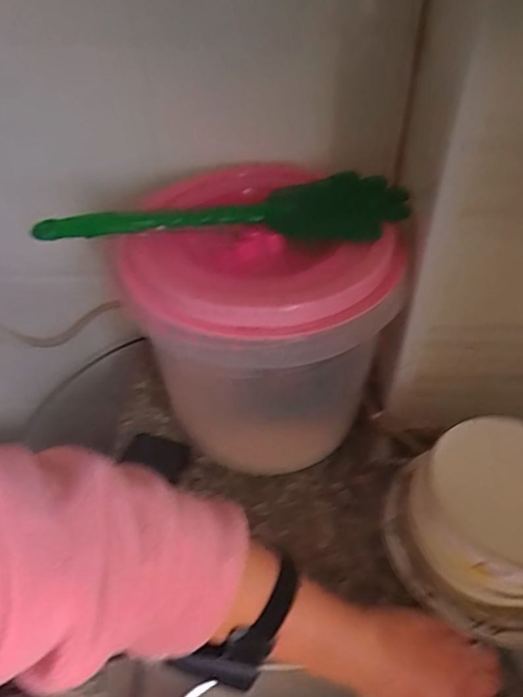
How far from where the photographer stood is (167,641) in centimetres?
31.3

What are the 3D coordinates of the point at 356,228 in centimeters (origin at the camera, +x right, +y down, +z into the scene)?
(9.7, -12.2, 53.0)

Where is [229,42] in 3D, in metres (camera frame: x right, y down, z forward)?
(-0.031, -0.294, 0.500)

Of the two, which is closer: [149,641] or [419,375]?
[149,641]

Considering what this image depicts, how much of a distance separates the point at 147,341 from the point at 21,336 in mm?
237

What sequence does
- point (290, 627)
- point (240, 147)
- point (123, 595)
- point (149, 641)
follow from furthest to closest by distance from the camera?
point (240, 147), point (290, 627), point (149, 641), point (123, 595)

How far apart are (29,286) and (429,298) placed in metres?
0.622

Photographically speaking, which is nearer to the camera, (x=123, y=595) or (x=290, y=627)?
(x=123, y=595)

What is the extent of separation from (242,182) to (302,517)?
0.392 m

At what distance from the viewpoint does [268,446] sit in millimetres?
641

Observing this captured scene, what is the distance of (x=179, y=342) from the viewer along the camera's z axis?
452 millimetres

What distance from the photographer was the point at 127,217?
1.620 feet

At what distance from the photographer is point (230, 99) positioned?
24.63 inches

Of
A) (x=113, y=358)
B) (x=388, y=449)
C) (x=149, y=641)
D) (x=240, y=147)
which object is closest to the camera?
(x=149, y=641)

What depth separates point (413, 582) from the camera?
19.27 inches

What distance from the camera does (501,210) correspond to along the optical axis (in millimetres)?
430

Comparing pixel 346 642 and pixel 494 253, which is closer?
pixel 346 642

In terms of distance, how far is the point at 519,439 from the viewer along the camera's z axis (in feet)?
1.512

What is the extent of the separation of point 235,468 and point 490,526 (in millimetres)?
301

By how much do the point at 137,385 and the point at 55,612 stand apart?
0.510m

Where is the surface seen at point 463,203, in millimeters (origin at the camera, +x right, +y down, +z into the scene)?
(163, -117, 420)

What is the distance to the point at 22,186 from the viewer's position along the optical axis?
0.806 meters

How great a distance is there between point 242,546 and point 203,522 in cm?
3.0
